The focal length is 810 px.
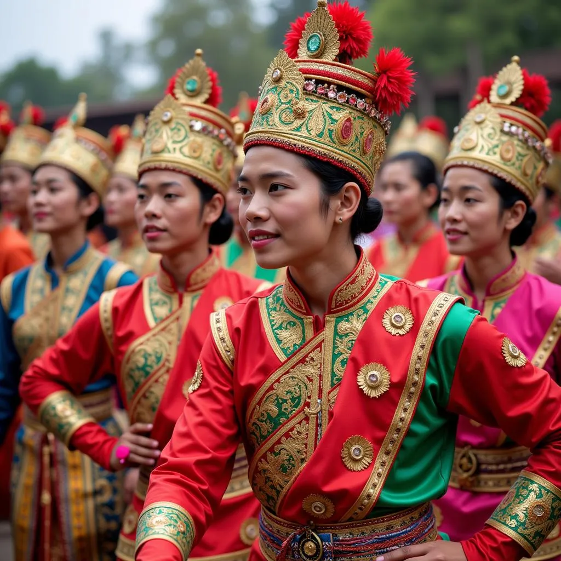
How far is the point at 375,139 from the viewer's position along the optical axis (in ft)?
7.81

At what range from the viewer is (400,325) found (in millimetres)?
2217

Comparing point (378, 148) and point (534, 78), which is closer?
point (378, 148)

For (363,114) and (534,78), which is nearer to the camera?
(363,114)

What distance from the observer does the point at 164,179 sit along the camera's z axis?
11.3 feet

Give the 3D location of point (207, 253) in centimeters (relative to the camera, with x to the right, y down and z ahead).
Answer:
(-32, -12, 358)

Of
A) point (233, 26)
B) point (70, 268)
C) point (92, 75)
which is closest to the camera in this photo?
point (70, 268)

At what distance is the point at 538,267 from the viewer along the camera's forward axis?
4031mm

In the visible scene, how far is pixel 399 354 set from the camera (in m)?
2.20

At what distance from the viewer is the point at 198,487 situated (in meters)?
2.10

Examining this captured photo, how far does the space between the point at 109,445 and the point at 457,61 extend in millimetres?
17059

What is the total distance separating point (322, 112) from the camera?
2.27 metres

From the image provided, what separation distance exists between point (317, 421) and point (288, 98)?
2.97ft

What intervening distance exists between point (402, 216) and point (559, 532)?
143 inches

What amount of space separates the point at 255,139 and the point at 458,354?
818 millimetres

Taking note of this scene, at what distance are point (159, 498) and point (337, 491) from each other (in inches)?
18.0

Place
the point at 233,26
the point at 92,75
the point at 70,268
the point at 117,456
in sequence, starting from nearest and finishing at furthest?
the point at 117,456, the point at 70,268, the point at 233,26, the point at 92,75

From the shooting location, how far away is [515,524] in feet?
7.07

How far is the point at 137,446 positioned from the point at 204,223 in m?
1.02

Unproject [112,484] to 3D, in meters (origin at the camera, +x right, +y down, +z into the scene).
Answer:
(-0.84, 1.01, 4.00)

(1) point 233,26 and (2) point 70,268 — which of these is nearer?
(2) point 70,268

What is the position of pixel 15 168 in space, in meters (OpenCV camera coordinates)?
(-2.33, -0.99, 7.09)

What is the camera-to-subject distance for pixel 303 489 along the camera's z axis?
2.13 m
